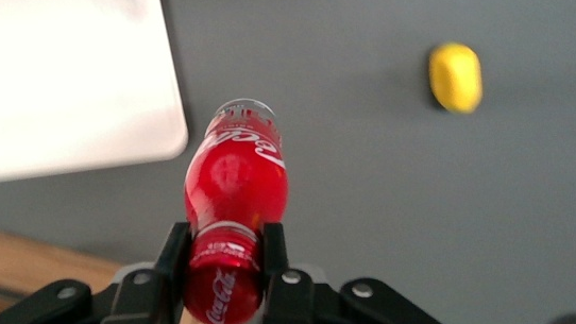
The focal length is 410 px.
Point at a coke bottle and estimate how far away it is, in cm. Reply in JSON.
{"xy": [233, 206], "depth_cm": 16.6}
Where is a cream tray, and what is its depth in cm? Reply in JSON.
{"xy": [31, 63], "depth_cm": 50.7}
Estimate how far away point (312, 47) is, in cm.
49.8
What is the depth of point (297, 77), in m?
0.509
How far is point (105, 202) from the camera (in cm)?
56.2
